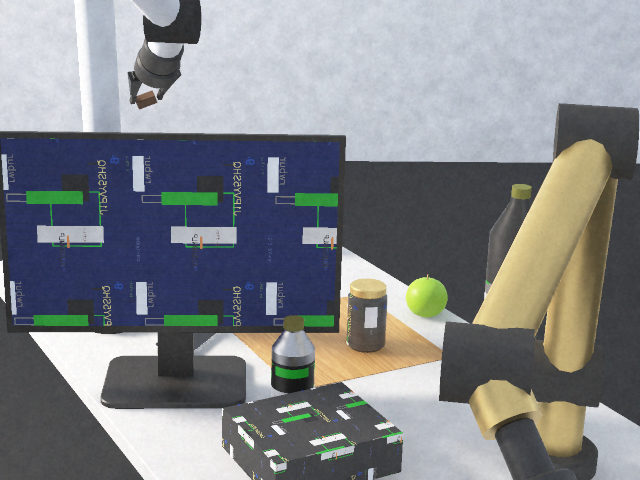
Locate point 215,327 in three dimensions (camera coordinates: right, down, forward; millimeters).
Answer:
(-161, 135, 1806)

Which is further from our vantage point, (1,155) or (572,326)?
(1,155)

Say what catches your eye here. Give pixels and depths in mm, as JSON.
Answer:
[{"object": "jar", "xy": [367, 315], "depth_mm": 1933}, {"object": "box", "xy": [312, 437], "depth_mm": 1564}]

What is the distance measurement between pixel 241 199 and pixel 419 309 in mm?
491

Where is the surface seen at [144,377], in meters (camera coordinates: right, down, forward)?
(-0.275, 0.215, 1.834)

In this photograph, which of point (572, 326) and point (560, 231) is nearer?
point (560, 231)

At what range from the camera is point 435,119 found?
5613 millimetres

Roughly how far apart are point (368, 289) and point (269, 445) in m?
0.457

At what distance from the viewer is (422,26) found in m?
5.459

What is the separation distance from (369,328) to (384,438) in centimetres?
39.0

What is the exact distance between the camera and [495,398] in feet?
3.853

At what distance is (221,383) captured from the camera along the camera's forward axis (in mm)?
1822

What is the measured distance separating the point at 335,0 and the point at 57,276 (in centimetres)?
383.8

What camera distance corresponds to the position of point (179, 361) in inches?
72.13

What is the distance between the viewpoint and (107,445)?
9.926ft

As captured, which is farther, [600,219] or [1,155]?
[1,155]

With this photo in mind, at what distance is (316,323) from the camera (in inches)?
71.35

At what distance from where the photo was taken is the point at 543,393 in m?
1.551
